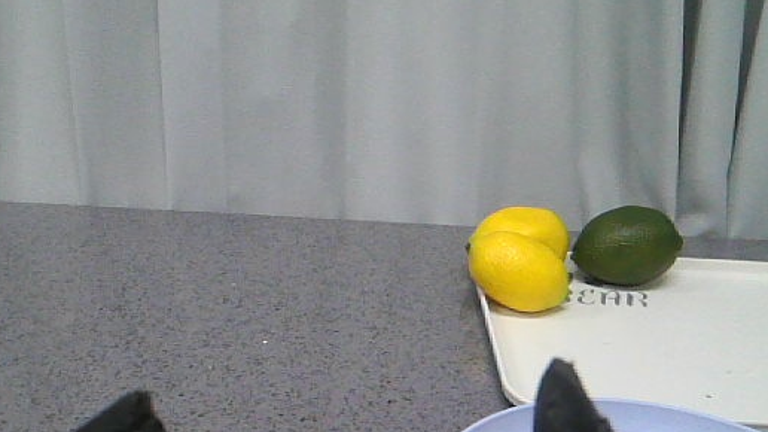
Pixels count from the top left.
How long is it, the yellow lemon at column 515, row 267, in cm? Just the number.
8.1
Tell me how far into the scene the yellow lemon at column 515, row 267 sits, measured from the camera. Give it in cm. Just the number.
54.4
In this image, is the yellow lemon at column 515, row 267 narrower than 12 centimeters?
yes
